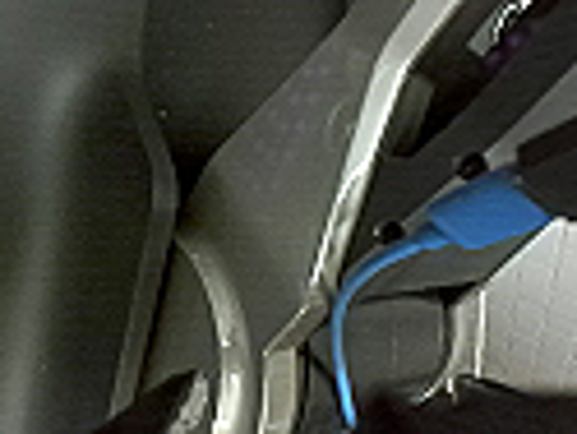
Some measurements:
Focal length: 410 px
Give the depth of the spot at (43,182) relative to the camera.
15.6 centimeters.
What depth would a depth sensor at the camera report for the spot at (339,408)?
16.9 centimeters.
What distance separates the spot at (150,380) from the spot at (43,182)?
9.4 centimeters.
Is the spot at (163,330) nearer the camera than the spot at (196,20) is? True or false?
True.
